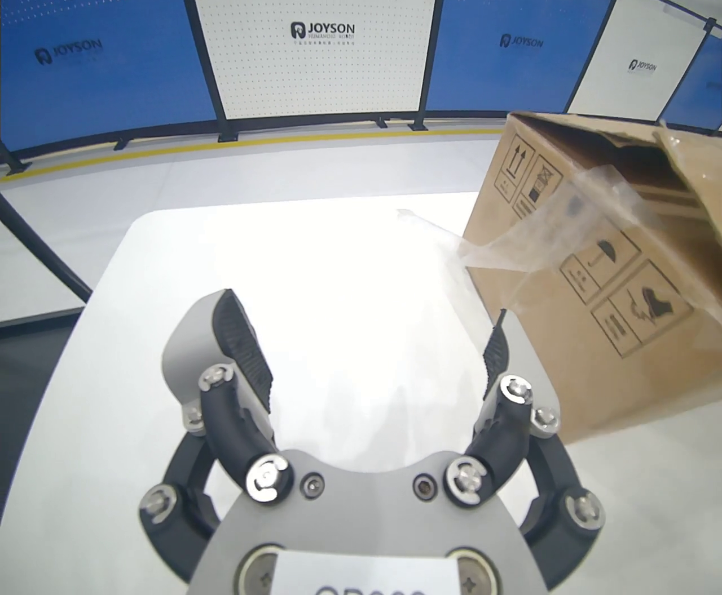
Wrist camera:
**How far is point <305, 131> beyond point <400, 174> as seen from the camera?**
0.31 metres

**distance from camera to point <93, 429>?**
0.20 metres

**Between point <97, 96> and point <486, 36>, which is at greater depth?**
Point <486, 36>

